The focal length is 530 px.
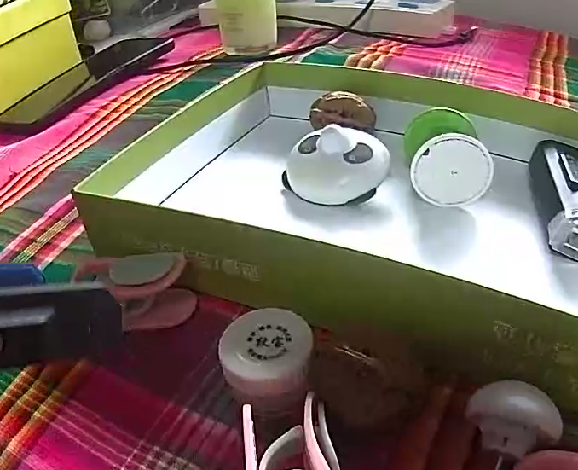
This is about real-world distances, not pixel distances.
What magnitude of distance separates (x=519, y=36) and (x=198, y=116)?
0.366 m

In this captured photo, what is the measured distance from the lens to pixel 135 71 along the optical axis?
418 millimetres

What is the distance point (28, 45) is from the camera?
440mm

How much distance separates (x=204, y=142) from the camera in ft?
0.832

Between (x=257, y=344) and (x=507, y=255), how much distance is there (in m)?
0.105

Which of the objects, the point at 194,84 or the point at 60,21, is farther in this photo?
the point at 60,21

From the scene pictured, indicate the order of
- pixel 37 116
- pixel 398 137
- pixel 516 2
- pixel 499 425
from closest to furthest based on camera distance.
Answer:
pixel 499 425 → pixel 398 137 → pixel 37 116 → pixel 516 2

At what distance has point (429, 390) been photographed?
0.143m

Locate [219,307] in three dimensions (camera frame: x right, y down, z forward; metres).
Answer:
(-0.024, 0.025, 0.180)

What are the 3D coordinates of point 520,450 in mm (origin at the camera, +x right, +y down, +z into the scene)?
(57, 50, 111)

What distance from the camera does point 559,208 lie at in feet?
0.598

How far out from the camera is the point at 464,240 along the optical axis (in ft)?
0.642

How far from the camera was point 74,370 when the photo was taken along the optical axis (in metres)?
0.164

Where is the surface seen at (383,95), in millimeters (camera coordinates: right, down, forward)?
(47, -74, 262)

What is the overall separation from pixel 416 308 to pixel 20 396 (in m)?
0.133

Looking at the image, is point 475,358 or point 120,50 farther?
point 120,50

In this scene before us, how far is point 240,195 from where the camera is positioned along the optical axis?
235 millimetres

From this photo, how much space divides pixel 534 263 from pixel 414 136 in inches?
2.96

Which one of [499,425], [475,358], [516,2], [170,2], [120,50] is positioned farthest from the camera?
[170,2]

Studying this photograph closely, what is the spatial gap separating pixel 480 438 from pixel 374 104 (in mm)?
185

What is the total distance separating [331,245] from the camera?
0.141 metres

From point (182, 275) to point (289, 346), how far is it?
0.060 metres

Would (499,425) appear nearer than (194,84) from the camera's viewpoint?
Yes
